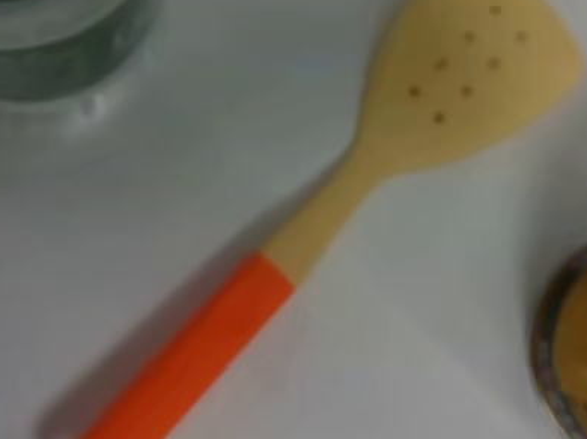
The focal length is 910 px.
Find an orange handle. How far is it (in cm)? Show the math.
Location: (182, 372)
Edge pixels: (139, 375), (184, 415)
Span in the image = sqrt((184 - 139)**2 + (415 - 375)**2) = 60 px
Real span ~ 1.3 cm
Distance = focal length * real span / span in the image = 910 * 1.3 / 60 = 19.7 cm
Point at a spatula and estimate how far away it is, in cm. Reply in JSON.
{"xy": [476, 60], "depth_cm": 21.9}
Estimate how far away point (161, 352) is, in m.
0.194
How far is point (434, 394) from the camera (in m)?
0.205
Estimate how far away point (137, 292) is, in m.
0.194
